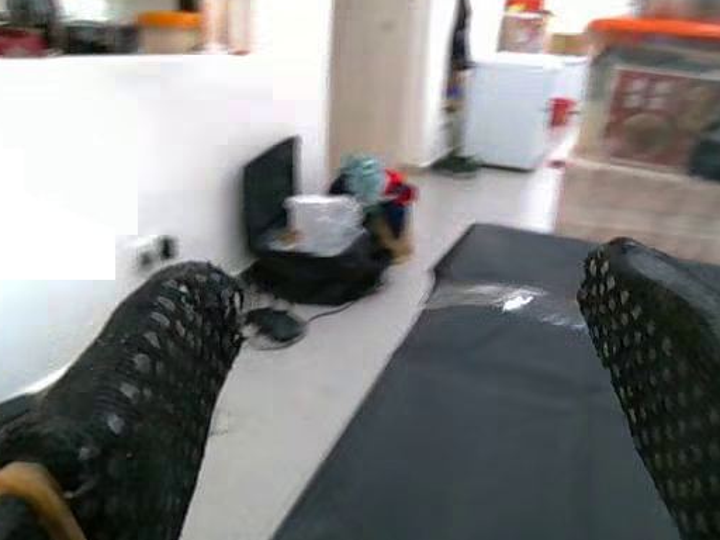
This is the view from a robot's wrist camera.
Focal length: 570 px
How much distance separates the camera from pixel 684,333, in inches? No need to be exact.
3
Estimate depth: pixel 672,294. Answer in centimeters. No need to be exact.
8
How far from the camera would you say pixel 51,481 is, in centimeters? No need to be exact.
6
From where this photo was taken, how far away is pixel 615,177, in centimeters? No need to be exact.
98
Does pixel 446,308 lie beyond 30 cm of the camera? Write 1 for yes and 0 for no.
1
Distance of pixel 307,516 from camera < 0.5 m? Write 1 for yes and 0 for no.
1
